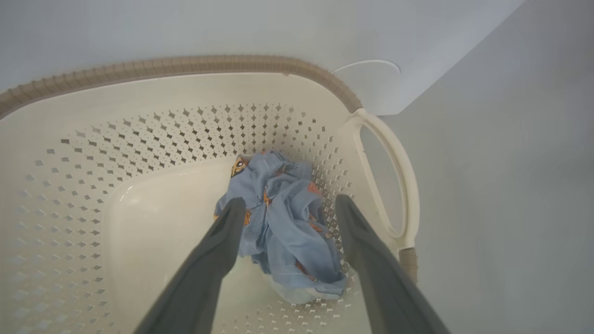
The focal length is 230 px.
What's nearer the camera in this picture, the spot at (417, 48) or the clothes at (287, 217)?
the clothes at (287, 217)
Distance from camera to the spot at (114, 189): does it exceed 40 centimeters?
no
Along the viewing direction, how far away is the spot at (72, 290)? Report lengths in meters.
0.197 meters
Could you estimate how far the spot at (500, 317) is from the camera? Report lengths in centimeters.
27.1 centimeters
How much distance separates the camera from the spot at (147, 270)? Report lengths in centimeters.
23.8 centimeters
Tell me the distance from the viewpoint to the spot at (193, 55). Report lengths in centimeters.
16.4 centimeters
